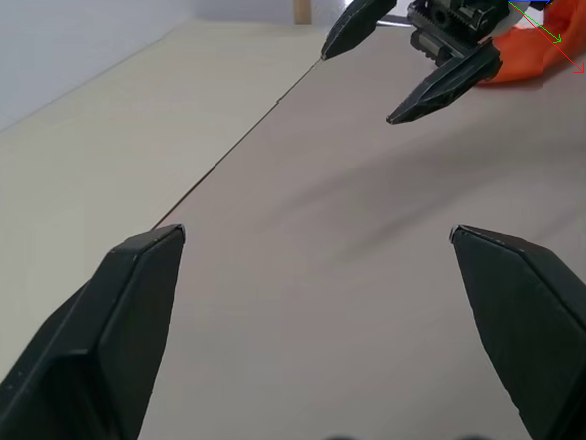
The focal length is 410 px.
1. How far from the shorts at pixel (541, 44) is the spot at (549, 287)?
approx 23.1 inches
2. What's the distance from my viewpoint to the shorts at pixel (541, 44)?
It's roughly 20.8 inches from the lens.
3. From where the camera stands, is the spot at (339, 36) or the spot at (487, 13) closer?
I'd say the spot at (487, 13).
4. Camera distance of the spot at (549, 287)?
Its depth is about 2.8 inches.
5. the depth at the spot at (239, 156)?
Roughly 17.4 inches.
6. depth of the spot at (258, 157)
About 17.2 inches.
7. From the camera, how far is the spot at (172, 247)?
About 3.6 inches from the camera.
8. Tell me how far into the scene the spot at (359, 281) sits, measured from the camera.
I'd say 11.8 inches.
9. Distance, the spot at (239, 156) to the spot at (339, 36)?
My estimate is 8.1 inches.
